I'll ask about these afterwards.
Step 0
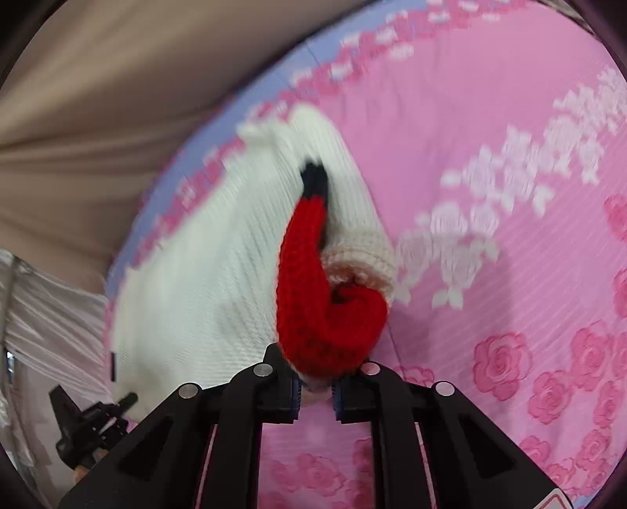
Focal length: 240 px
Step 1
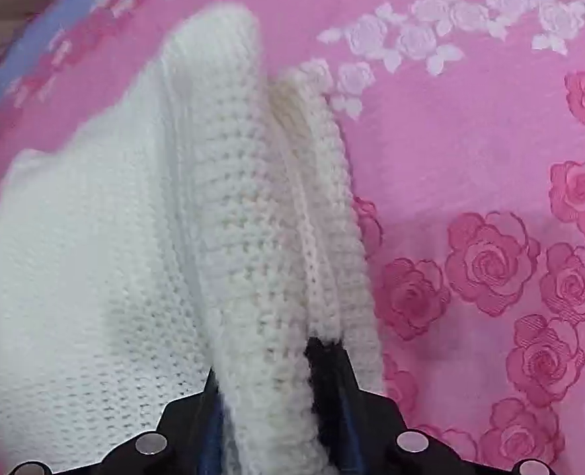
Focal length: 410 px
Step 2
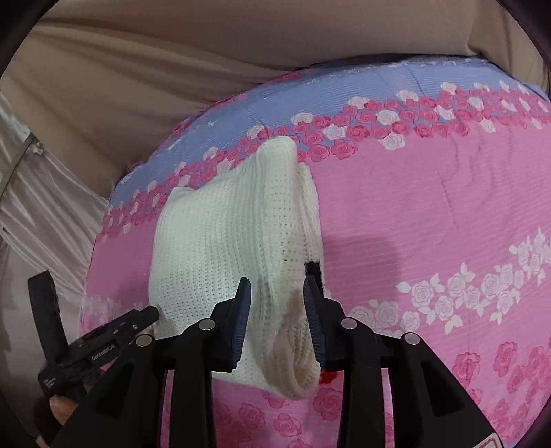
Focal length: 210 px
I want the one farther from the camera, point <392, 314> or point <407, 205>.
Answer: Point <407, 205>
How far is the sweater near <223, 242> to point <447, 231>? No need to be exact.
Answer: 23 centimetres
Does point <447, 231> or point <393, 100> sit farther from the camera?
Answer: Point <393, 100>
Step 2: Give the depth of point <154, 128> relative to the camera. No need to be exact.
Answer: 53 centimetres
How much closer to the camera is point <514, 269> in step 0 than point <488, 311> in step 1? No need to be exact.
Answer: 4 centimetres
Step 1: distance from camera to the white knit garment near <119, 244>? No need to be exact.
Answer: 15 centimetres
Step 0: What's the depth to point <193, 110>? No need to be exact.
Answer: 43 centimetres
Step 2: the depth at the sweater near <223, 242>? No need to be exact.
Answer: 20 centimetres
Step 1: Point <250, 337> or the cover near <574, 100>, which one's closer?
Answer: Point <250, 337>
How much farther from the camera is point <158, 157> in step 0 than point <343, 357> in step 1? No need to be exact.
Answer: 40 centimetres
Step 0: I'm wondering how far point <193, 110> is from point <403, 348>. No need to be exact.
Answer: 60 centimetres
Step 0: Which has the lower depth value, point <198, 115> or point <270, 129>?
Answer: Point <270, 129>
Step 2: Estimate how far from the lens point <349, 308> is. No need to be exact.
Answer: 18 centimetres
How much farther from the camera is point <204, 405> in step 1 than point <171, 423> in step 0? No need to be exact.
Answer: 4 centimetres
